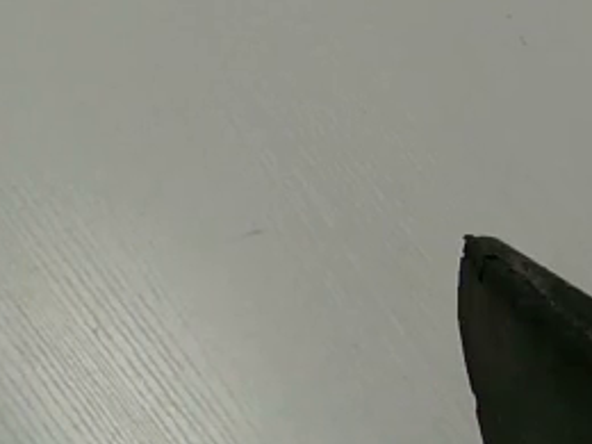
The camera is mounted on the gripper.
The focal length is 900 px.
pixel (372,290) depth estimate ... 17.9in
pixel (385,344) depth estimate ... 17.7in
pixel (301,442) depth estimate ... 16.6in
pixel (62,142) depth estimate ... 16.1in
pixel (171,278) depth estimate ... 16.3in
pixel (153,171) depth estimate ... 16.6in
